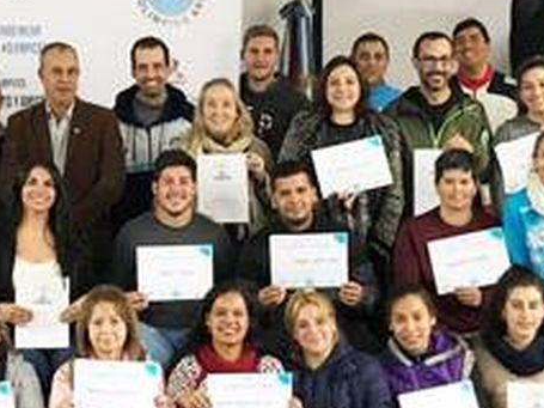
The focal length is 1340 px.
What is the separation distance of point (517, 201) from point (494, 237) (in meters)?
0.24

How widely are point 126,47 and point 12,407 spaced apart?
239 centimetres

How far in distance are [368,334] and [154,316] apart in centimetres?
81

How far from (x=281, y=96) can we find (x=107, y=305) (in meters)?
1.76

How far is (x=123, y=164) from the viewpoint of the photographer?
5.40m

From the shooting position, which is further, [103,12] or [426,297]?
[103,12]

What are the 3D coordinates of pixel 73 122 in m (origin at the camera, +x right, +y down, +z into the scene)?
(-0.80, -0.33, 5.38)

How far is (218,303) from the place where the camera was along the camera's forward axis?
14.5 ft

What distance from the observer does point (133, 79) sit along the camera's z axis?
6.08 m

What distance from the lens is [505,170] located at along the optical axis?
17.3 feet

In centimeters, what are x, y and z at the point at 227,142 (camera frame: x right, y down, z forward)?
(-17, -23, 521)

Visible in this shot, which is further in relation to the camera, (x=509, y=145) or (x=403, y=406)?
(x=509, y=145)

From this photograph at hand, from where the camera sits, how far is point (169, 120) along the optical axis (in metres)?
5.59

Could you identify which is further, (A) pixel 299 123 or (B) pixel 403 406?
(A) pixel 299 123

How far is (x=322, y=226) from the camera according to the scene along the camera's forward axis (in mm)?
4995

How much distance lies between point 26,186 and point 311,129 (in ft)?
3.83

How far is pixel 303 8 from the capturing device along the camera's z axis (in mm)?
7100

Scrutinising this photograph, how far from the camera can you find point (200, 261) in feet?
15.7

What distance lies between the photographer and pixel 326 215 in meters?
5.11

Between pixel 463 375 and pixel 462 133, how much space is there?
128cm

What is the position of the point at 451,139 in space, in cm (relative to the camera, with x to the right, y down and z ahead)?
(71, -25, 549)
